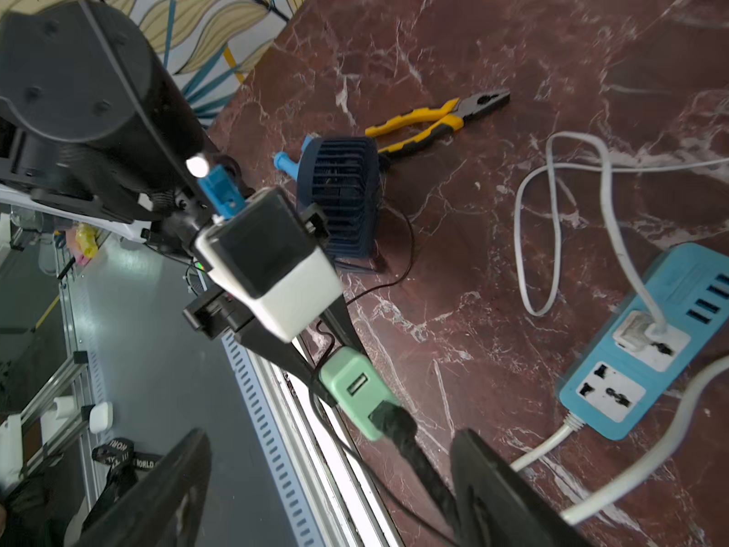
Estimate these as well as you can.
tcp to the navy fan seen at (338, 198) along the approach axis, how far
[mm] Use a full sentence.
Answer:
The forward distance from the fingertips along the gripper's axis to the navy fan seen at (338, 198) is 249 millimetres.
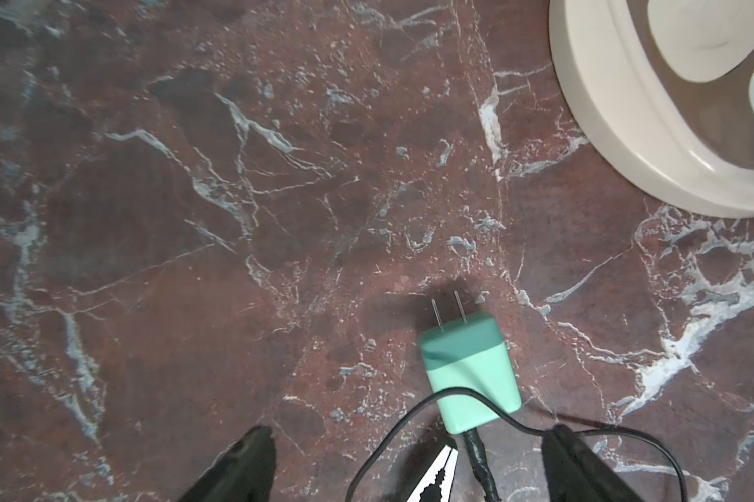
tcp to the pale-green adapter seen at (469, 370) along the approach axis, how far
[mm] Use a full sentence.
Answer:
The forward distance from the fingertips along the gripper's axis to the pale-green adapter seen at (469, 370) is 61 millimetres.
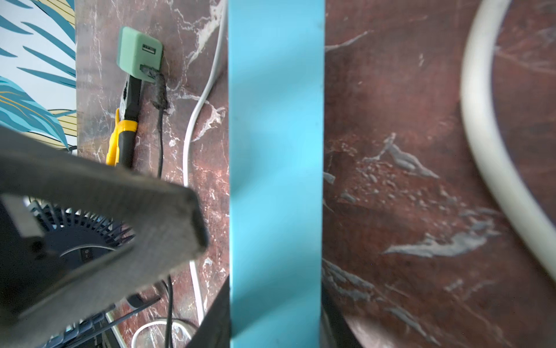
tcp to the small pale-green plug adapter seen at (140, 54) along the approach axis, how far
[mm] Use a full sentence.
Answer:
The forward distance from the fingertips along the gripper's axis to the small pale-green plug adapter seen at (140, 54) is 157 millimetres.
